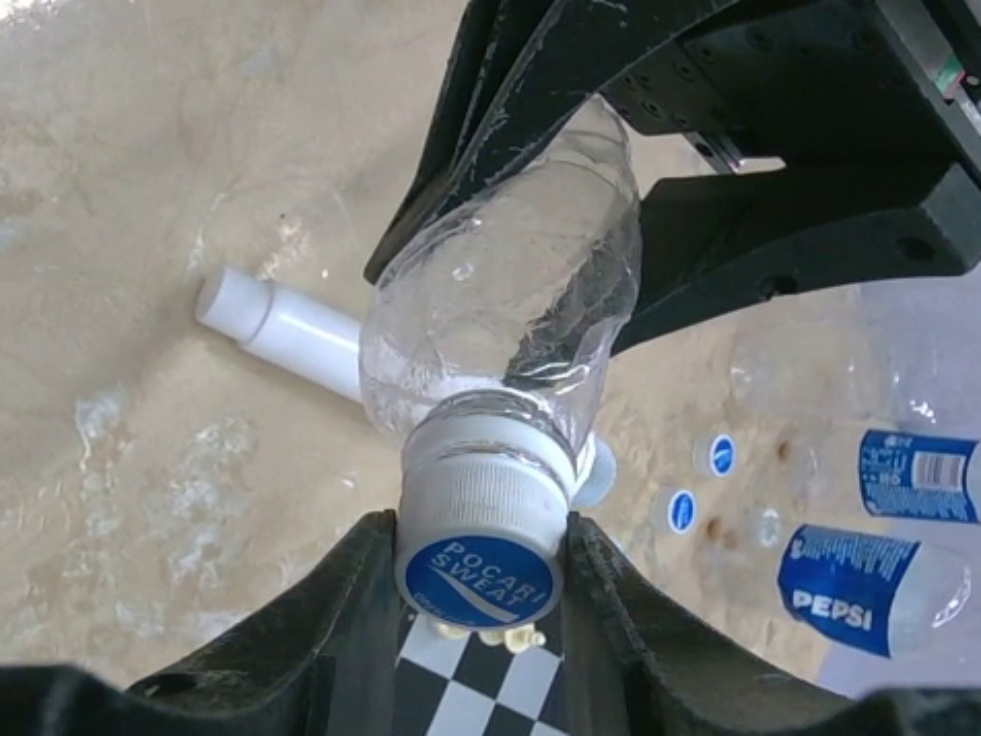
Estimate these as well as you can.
Operator: Which would be more likely to stick out past the edges of a small coaster if placed on it, the cap located at (x=487, y=481) or the bottle located at (x=501, y=310)?
Robot: the bottle
Operator: After setting the jaws for the bottle located at (x=501, y=310) and then reaching for the cap located at (x=487, y=481), is the jaw gap too narrow or too wide?
Robot: too wide
